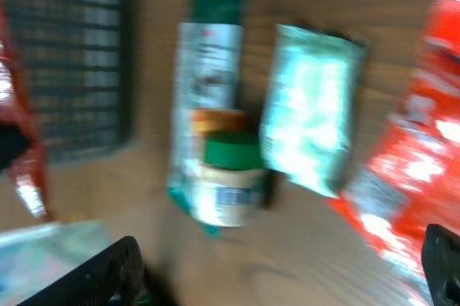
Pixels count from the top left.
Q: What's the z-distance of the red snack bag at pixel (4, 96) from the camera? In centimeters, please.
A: 18.7
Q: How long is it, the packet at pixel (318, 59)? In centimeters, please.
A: 12.5
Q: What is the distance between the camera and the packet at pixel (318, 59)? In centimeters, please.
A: 24.8
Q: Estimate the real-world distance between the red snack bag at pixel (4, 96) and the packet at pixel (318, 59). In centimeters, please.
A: 20.2
